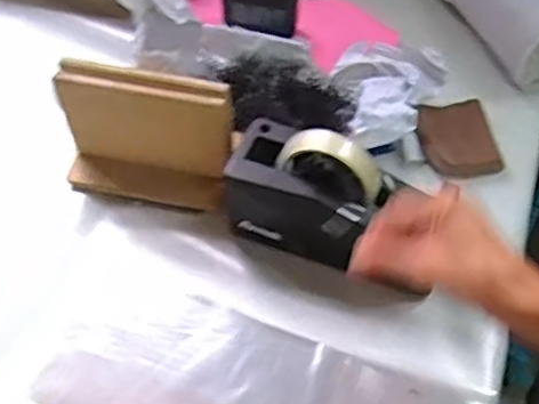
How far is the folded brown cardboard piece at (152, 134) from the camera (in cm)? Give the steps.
Edges: (55, 94), (231, 125)
Actual size ≈ 17.0 cm
Size in the image = sqrt((231 - 55)^2 + (125 - 94)^2) = 179 px
Focal length ≈ 670 px
Depth = focal length * actual size / size in the image = 670 * 17.0 / 179 = 63.6 cm
